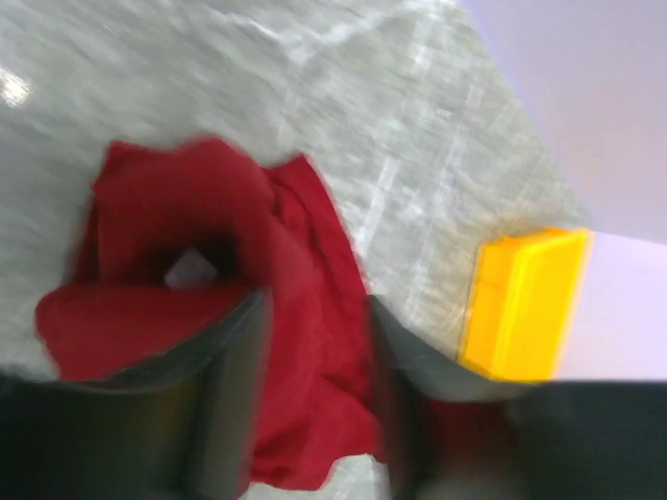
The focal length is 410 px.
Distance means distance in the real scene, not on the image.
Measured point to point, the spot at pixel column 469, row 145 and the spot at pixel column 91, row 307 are 42.4 centimetres apart.
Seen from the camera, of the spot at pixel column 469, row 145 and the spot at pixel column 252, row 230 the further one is the spot at pixel column 469, row 145.
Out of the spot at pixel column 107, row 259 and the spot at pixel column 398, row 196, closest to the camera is the spot at pixel column 107, row 259.
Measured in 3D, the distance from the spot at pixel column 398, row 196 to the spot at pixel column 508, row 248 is 19.6 centimetres.
